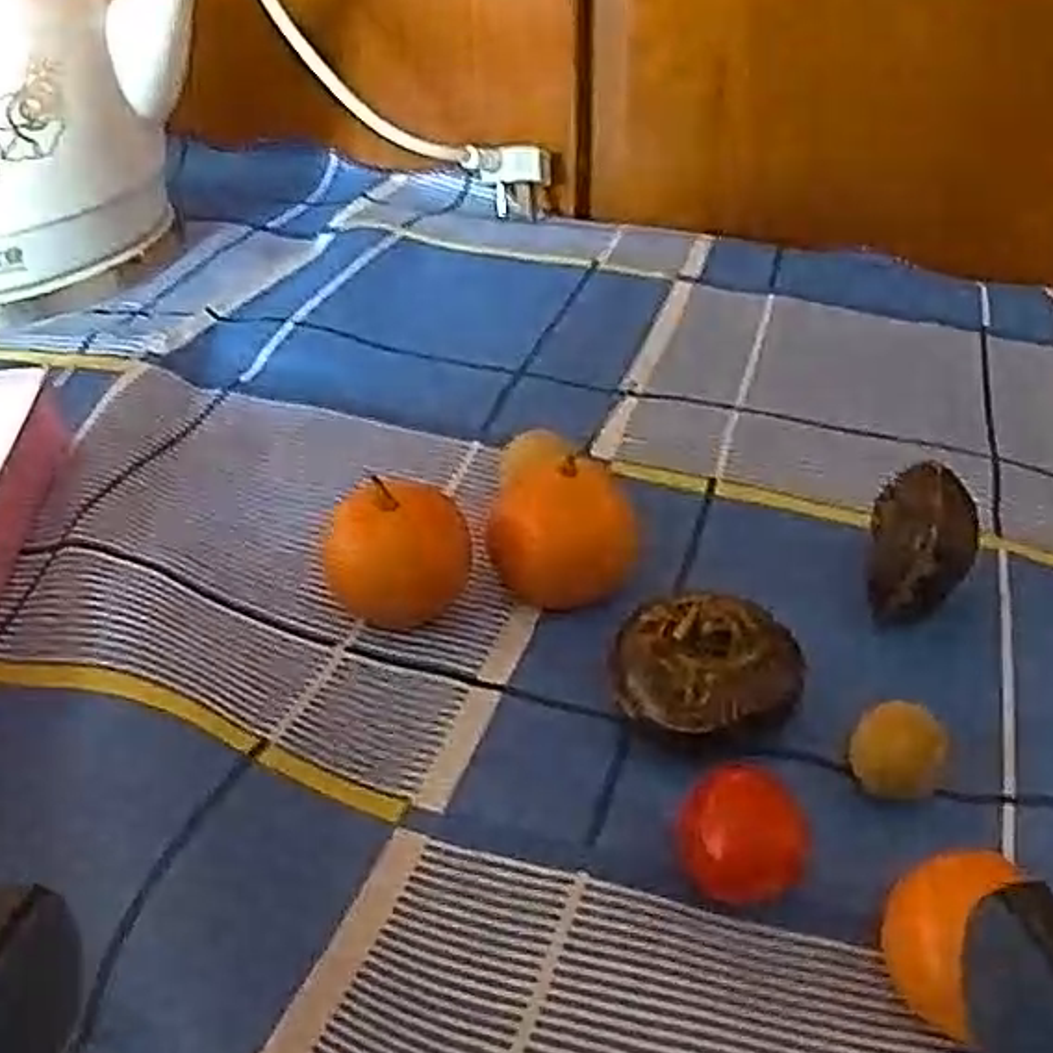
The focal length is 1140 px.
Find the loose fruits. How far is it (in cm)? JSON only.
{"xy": [736, 833], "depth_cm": 22.5}
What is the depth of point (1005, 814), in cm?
25.0
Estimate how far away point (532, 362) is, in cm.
41.9
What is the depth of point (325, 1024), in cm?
20.1
